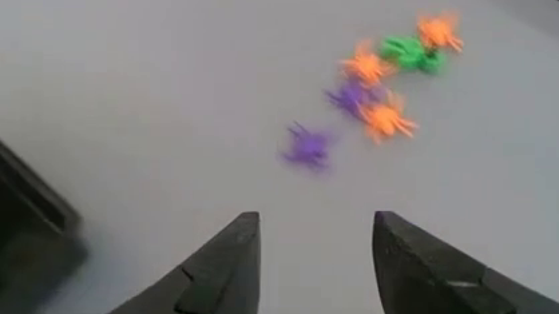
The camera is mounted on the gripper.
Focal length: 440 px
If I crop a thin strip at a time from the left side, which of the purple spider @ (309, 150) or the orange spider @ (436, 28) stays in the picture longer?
the orange spider
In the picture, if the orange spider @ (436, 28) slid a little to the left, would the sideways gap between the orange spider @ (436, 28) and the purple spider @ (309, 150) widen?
no
